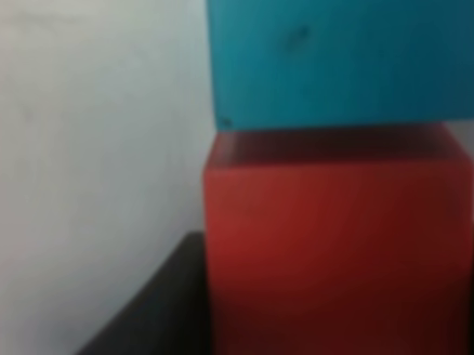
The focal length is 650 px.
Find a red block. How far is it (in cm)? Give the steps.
Location: (340, 229)
Opposite edges: (207, 240), (472, 240)
Apparent span = 472 - 207 = 265 px
Real span ≈ 3.9 cm
Depth = focal length · real span / apparent span = 650 · 3.9 / 265 = 9.6 cm
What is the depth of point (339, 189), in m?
0.096
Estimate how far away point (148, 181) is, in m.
0.137
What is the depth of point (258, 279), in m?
0.098
